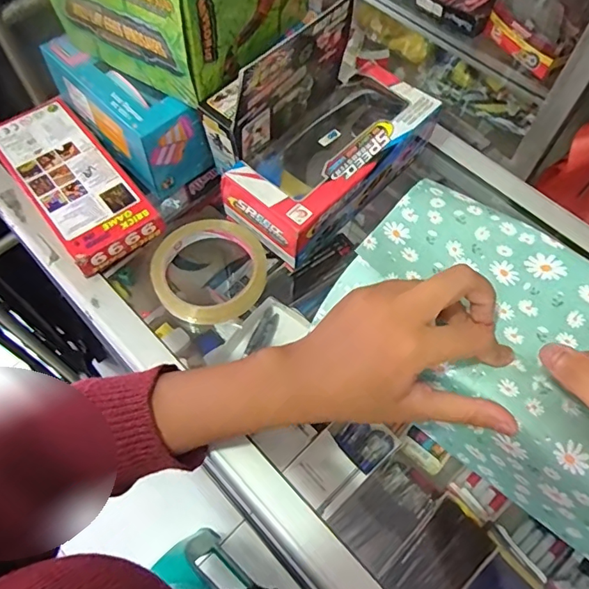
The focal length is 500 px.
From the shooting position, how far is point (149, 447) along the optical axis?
12.42 inches

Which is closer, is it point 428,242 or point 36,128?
point 428,242

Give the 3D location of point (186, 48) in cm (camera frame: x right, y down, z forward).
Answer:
(-7.6, -17.4, 34.9)

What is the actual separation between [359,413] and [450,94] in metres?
1.060

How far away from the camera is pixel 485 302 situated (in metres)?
0.279

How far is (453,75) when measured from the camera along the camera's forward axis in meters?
1.153

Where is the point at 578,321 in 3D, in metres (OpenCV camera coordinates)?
(0.173, 0.016, 0.307)

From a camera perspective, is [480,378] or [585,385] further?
[480,378]

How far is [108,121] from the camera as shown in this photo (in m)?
0.435

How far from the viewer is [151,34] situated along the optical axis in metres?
0.358

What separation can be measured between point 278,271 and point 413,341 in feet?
1.340

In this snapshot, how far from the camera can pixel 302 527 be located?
0.352 m

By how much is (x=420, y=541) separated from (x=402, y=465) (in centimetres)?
7.8

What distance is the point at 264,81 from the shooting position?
0.366m

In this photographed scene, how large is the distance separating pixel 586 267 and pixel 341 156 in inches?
7.84

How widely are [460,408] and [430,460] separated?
12.06 inches

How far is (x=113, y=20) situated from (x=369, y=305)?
0.290 meters

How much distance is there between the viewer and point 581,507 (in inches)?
11.35

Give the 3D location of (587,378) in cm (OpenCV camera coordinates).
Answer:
(13.6, 3.9, 23.6)

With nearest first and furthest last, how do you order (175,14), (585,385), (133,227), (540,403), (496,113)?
(585,385) < (540,403) < (175,14) < (133,227) < (496,113)

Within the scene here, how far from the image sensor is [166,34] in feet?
1.125

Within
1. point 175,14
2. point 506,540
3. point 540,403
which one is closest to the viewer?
point 540,403
